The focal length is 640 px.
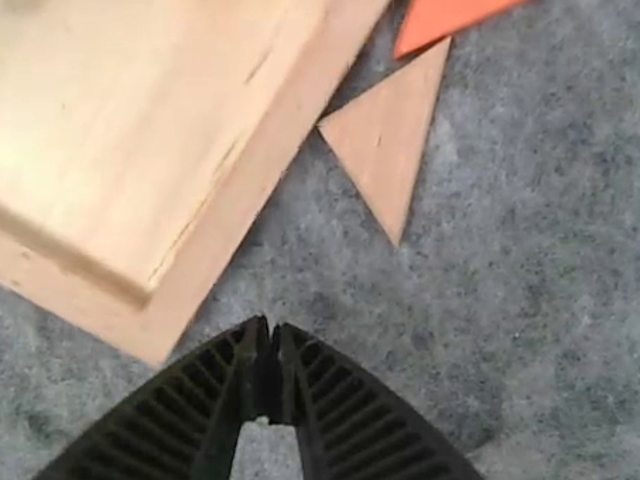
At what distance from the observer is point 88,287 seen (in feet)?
0.46

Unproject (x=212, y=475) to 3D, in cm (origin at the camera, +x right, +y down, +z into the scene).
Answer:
(-1.6, 3.6, 9.7)

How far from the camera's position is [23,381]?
0.14m

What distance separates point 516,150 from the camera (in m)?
0.16

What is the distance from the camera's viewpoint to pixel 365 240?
0.503 ft

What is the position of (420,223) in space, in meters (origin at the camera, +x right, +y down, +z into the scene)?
(0.024, -0.004, 0.155)

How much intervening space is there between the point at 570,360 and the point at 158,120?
11.9cm

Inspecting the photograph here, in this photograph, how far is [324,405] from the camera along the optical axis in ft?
0.34

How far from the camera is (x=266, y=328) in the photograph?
0.434 ft

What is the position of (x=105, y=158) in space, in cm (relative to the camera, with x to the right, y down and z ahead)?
(-4.7, -1.8, 14.0)

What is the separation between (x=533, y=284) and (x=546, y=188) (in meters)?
0.02

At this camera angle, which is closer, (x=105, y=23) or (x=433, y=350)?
(x=105, y=23)

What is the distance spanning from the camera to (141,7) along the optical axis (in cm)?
13.6

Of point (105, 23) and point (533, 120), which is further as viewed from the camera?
point (533, 120)

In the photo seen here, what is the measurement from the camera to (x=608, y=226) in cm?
16.3

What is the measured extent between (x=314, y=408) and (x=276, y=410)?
0.068 ft

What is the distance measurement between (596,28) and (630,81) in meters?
0.02

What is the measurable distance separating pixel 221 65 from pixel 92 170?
36 millimetres

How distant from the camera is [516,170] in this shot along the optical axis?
0.515 ft

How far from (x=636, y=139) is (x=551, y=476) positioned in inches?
3.55

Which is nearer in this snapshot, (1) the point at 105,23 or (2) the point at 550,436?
(1) the point at 105,23
